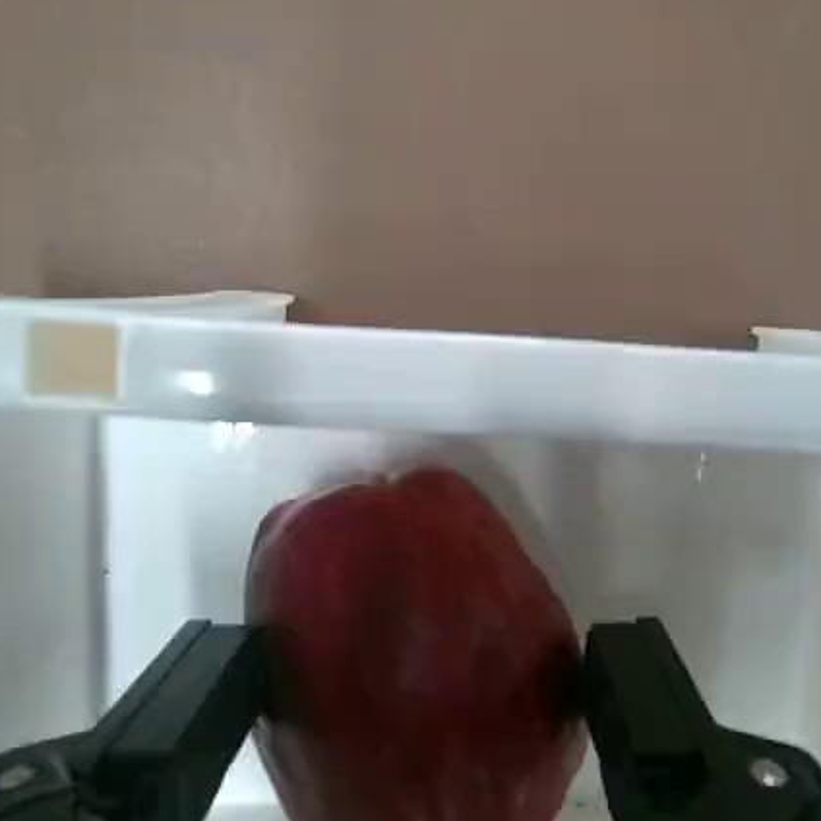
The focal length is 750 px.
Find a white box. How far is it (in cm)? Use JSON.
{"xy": [428, 382], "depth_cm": 8.5}
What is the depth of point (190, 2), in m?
0.175
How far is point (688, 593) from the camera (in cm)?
20.8
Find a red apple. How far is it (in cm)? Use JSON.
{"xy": [413, 672], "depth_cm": 11.6}
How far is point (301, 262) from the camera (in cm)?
18.6
